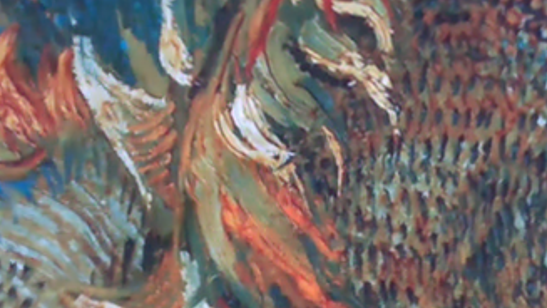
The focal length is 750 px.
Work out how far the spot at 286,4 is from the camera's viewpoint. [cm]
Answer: approximately 37.2 centimeters
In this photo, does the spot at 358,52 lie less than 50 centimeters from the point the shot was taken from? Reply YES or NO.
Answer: YES
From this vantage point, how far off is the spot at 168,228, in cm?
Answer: approximately 39.0 centimeters
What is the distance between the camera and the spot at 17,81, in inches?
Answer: approximately 15.5 inches
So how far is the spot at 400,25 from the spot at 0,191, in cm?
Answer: approximately 21.9 centimeters
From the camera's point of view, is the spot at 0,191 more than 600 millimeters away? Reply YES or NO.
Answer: NO
